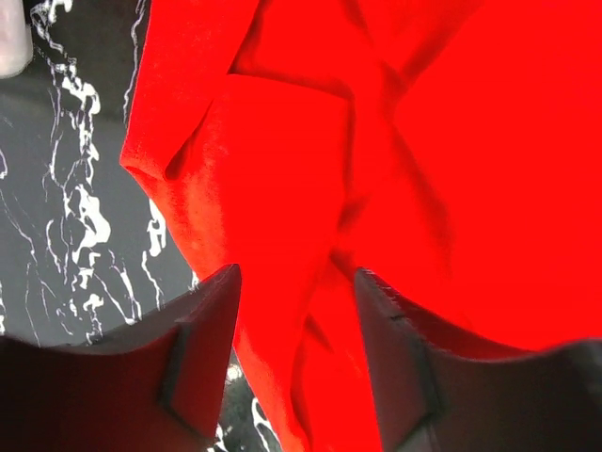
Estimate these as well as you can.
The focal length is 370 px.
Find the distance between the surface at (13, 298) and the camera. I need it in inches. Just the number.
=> 11.7
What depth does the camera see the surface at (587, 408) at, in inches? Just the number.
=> 1.4
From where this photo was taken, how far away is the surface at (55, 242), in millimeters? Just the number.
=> 261
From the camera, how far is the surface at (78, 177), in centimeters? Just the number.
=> 23.7
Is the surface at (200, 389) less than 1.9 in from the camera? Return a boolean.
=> false
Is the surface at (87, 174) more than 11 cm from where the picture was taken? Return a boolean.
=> true
